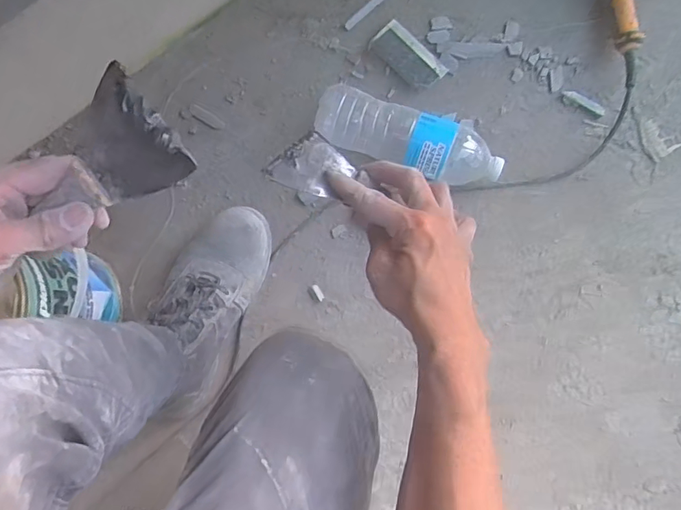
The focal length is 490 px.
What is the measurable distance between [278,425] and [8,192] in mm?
249

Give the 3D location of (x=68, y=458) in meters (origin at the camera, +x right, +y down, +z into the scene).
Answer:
(-0.135, 0.102, 0.250)

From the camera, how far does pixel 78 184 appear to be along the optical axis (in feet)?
1.070

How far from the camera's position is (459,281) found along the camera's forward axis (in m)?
0.368

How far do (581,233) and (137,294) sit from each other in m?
0.619

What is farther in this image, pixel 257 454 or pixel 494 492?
pixel 257 454

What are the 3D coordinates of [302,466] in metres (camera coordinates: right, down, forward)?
(-0.028, 0.163, 0.378)

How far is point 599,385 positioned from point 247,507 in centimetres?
49.6

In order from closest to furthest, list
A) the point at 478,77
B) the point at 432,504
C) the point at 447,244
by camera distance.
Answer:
the point at 432,504, the point at 447,244, the point at 478,77

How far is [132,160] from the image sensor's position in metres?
0.312

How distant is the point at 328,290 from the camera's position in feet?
2.240

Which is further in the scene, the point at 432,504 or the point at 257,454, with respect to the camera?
the point at 257,454

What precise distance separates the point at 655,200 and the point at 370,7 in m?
0.491

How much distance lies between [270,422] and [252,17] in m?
0.603

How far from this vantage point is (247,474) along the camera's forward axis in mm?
376

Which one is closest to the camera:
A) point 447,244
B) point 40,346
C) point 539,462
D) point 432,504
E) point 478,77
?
point 40,346

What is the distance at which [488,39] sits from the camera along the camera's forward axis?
2.309ft

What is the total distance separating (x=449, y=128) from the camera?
0.614 metres

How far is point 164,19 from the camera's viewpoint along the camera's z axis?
67.3 centimetres

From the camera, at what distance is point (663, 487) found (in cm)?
62.4

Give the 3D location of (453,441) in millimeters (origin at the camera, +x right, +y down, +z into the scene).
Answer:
(77, 126, 327)

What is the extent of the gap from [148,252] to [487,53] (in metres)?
0.562
